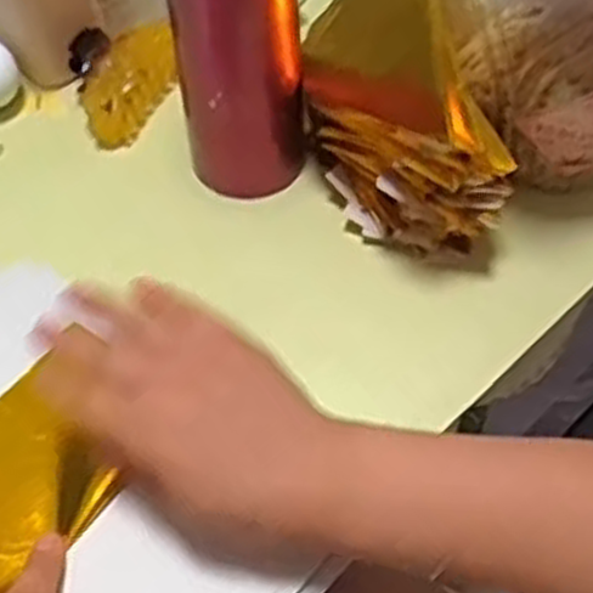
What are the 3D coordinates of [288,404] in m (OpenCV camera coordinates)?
(-0.003, 0.048, 0.422)

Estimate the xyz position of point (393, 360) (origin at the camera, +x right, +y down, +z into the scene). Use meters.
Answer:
(0.054, 0.036, 0.535)

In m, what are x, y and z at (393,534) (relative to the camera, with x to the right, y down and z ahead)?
(0.039, 0.096, 0.384)

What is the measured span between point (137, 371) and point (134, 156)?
0.21 metres

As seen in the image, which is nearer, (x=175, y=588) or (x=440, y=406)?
(x=175, y=588)

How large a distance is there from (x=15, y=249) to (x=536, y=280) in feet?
0.99

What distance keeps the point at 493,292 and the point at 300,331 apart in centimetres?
11.1

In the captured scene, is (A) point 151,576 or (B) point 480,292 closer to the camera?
(A) point 151,576

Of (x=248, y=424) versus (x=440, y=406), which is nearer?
(x=248, y=424)

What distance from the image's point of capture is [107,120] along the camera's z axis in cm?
59.7

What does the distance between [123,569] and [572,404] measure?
52.1 cm

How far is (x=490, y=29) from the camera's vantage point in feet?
1.86

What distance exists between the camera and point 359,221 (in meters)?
0.55

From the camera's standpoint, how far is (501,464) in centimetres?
38.8

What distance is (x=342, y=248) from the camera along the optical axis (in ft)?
1.82

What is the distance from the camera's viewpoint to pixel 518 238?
549mm

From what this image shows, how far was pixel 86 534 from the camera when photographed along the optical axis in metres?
0.45

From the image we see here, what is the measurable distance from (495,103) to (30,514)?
315 mm

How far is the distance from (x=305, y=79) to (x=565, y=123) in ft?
0.46

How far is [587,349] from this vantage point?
3.303 ft

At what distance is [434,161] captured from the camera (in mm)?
481
